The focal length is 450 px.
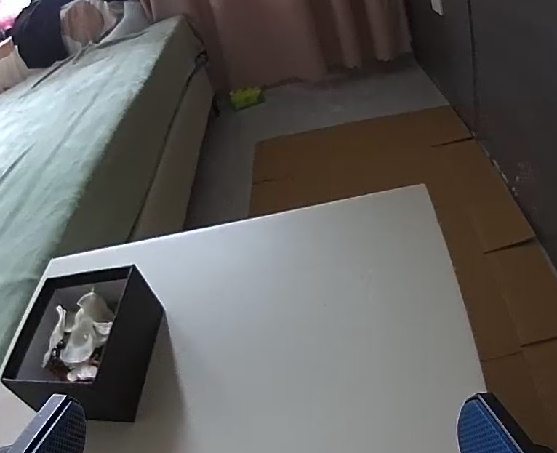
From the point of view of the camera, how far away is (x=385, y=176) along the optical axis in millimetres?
1162

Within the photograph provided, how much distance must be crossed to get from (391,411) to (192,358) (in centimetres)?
16.1

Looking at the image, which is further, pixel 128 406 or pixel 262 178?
pixel 262 178

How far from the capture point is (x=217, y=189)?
52.77 inches

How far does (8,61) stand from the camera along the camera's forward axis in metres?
1.634

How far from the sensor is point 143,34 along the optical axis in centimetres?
142.2

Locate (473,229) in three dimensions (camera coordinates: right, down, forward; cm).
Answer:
(43.4, 0.0, 93.5)

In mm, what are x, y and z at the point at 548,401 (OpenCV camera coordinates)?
(448, 276, 600)

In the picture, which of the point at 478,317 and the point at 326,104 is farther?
the point at 326,104

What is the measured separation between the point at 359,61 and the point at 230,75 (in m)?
0.500

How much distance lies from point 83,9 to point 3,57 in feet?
1.487

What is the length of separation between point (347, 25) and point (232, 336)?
1.461m

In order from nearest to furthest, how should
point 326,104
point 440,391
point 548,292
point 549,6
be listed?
point 440,391, point 549,6, point 548,292, point 326,104

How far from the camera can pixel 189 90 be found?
1.350 m

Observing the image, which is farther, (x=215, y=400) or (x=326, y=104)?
(x=326, y=104)

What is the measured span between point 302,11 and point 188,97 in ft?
1.736

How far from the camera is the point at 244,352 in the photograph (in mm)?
329

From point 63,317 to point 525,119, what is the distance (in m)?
0.884

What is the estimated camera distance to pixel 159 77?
1.115 m

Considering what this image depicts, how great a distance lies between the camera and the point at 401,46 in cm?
158.6

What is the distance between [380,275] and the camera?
0.347 m

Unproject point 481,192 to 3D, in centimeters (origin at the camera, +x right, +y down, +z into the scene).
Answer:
(49.3, -9.1, 101.4)

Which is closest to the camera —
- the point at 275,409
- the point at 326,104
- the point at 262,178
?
the point at 275,409
